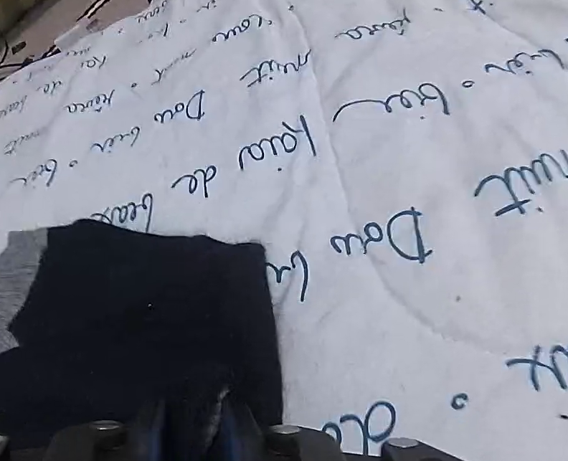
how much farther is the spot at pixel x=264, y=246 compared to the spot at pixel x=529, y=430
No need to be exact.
8 centimetres.

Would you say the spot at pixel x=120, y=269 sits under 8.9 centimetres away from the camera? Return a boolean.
False

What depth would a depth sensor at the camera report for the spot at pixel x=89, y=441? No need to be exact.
8 centimetres.

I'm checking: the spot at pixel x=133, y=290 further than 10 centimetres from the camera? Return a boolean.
True

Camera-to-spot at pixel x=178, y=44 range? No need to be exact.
35 centimetres.

